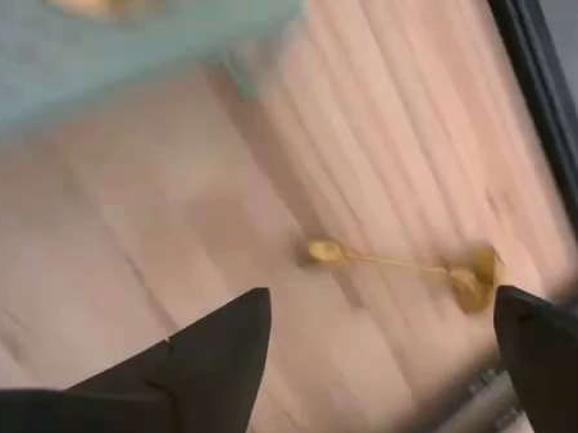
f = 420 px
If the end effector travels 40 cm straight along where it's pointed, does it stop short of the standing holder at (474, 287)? No
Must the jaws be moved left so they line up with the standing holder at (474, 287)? No
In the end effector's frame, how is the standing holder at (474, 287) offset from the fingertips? 11.1 cm to the right / 13.2 cm down / 25.5 cm forward
